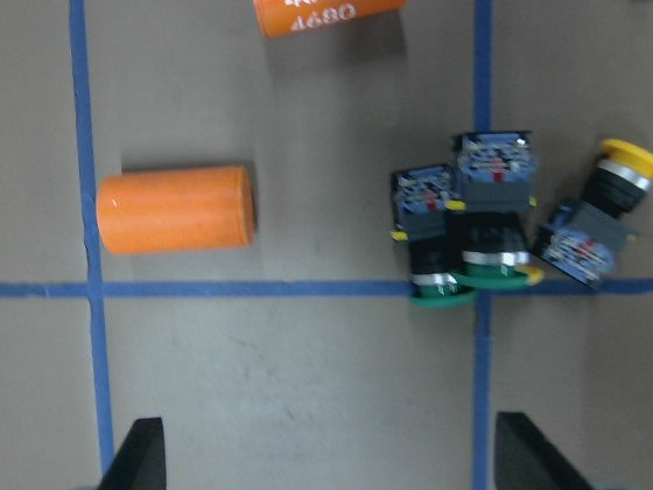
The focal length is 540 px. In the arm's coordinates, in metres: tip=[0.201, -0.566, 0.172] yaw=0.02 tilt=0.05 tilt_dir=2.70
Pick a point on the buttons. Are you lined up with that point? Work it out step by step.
Buttons: pixel (485, 225)
Where the gripper would land: (317, 298)
Offset right in the picture ≈ 0.085 m
Offset up in the picture ≈ 0.049 m
Picture right, in the arm's axes = (cos(yaw), sin(yaw)) = (cos(0.02), sin(0.02)) = (1.000, 0.020)
Picture up, in the arm's axes = (-sin(yaw), cos(yaw)) = (-0.020, 1.000)
Move = offset right * picture right + offset up * picture up = 0.085 * (1.000, 0.020) + 0.049 * (-0.020, 1.000) = (0.084, 0.051) m
Goal = tip + move = (0.201, -0.566) + (0.084, 0.051) = (0.285, -0.515) m
Length of the move = sqrt(0.084^2 + 0.051^2) = 0.098 m
Lined up (within 0.02 m)? 0.098 >= 0.02, so no
